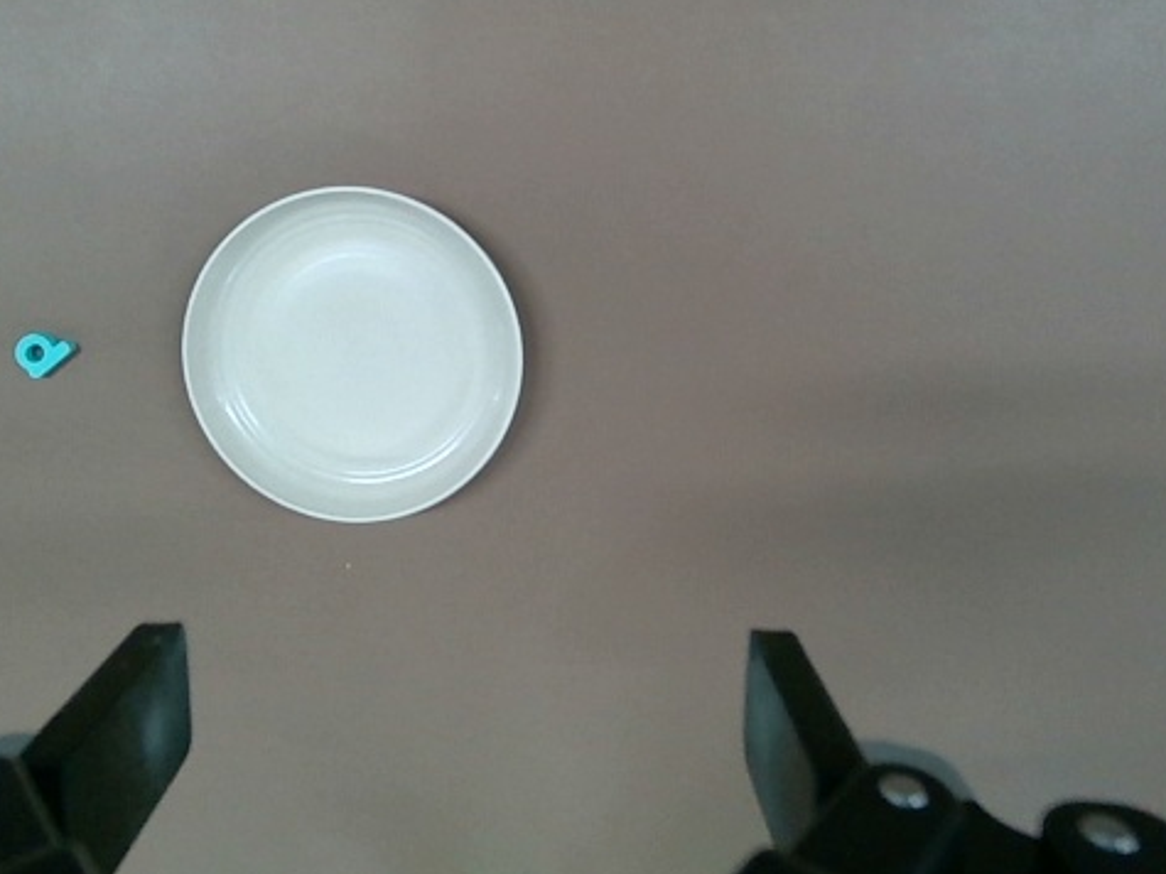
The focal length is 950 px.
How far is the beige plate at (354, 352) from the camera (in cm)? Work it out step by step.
True size ≈ 20.0 cm
Edges: (182, 354), (524, 354)
Size in the image = 524 - 182 = 342 px
Depth = focal length × true size / size in the image = 950 × 20.0 / 342 = 55.6 cm
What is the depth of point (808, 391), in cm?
57.2
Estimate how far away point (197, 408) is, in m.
0.557
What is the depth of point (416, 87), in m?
0.551
